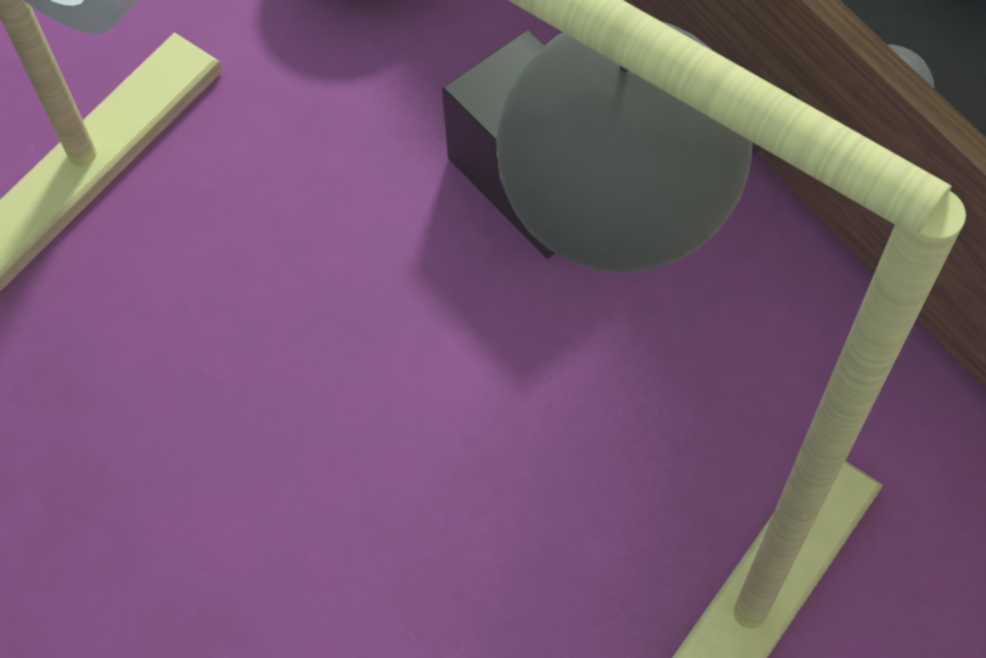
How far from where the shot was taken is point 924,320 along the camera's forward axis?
65.5 centimetres

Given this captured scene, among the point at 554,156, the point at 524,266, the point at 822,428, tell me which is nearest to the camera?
the point at 554,156

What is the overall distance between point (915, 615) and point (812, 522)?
149 millimetres

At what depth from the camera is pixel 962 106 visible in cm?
70.8

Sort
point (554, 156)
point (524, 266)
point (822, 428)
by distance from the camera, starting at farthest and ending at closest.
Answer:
point (524, 266) > point (822, 428) > point (554, 156)

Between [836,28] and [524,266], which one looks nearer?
[836,28]

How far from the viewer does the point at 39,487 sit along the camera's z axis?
64.8 cm

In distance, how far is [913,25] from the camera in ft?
2.396

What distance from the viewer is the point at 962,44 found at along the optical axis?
2.377 ft

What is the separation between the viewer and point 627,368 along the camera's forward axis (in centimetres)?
66.8

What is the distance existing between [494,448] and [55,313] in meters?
0.211

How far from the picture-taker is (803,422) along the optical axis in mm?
655

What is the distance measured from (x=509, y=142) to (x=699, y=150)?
0.048 meters

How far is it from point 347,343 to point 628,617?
0.175 m

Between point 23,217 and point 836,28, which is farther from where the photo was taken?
point 23,217

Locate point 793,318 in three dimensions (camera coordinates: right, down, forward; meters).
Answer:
(0.135, -0.005, 0.678)

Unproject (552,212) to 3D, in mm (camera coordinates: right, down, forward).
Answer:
(15, -29, 376)

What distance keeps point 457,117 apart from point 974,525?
0.285m

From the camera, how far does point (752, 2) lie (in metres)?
0.629

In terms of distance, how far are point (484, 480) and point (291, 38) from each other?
0.842 ft

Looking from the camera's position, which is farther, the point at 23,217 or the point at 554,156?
the point at 23,217

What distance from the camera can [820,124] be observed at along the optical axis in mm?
334

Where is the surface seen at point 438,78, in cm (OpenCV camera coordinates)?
(-2.7, -12.3, 74.2)
